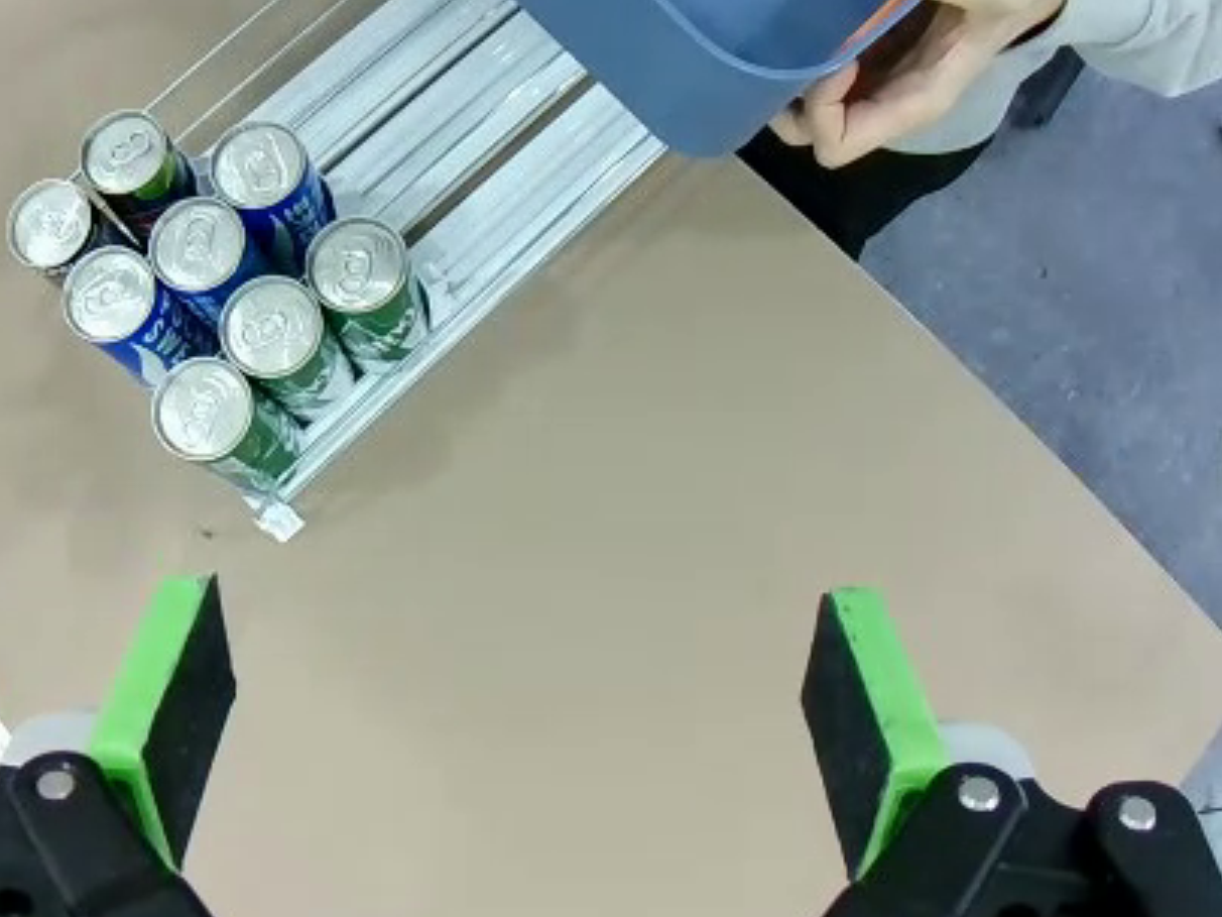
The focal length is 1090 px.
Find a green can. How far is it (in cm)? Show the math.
Position in the image: (370, 295)
Opposite edges: (328, 313), (410, 269)
Size in the image = √((410 - 328)² + (313 - 269)²) = 93 px
Physical size ≈ 4.6 cm
Depth = focal length × physical size / size in the image = 1090 × 4.6 / 93 = 53.9 cm
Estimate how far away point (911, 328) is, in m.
0.664
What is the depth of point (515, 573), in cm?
62.7
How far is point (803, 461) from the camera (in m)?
0.641
